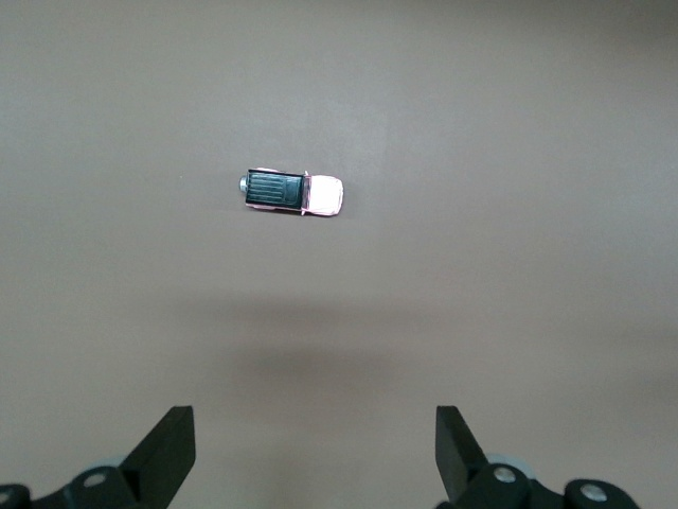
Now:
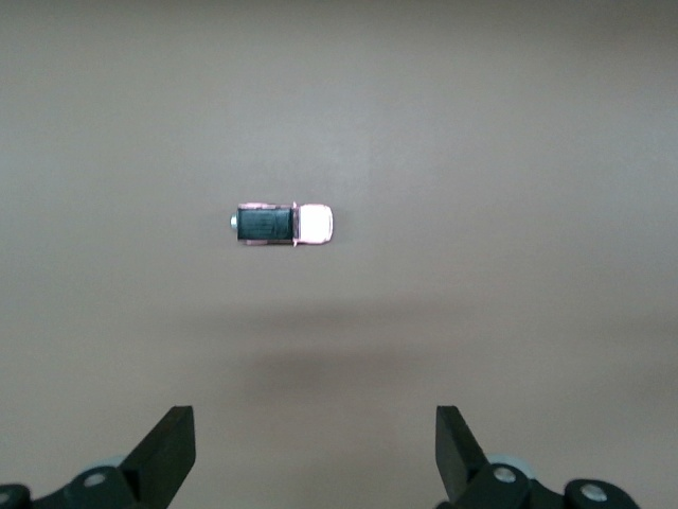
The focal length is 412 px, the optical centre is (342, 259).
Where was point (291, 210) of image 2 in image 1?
[303, 179]
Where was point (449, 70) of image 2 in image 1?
[477, 54]
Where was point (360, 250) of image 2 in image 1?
[367, 227]
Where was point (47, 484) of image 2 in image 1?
[28, 428]
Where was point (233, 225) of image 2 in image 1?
[242, 187]
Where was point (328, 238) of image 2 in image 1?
[337, 211]
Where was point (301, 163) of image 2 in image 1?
[317, 133]
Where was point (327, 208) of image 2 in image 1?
[339, 181]
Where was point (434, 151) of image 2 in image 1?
[453, 135]
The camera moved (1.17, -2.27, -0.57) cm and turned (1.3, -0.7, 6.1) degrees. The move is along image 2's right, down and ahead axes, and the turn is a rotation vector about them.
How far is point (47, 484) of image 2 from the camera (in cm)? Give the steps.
In image 1: (28, 428)
Lens distortion: small
Without the rotation = (28, 428) rotated by (-1.3, 0.7, -6.1) degrees = (53, 470)
Shift in y = 470 − 484 = -14 px
Pixels from centre = 470 − 259 = 211 px
Depth = (focal length × move down − pixels from centre × move ahead) ÷ shift = (412 × (-2.27) − 211 × (-0.57)) ÷ (-14) = (-935.24 − (-120.27)) ÷ (-14) = -814.97 ÷ (-14) = 58.2 cm
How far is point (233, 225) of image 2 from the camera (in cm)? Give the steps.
In image 1: (242, 187)
Lens distortion: small
Without the rotation = (242, 187) rotated by (-1.3, 0.7, -6.1) degrees = (241, 207)
Shift in y = 207 − 225 = -18 px
Pixels from centre = 207 − 259 = -52 px
Depth = (focal length × move down − pixels from centre × move ahead) ÷ shift = (412 × (-2.27) − (-52) × (-0.57)) ÷ (-18) = (-935.24 − 29.64) ÷ (-18) = -964.88 ÷ (-18) = 53.6 cm
